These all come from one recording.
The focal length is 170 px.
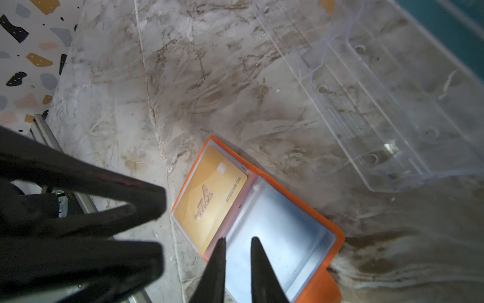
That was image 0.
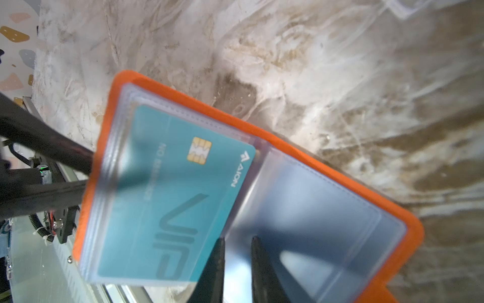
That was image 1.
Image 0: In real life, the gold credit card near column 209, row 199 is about 8.5 centimetres long.
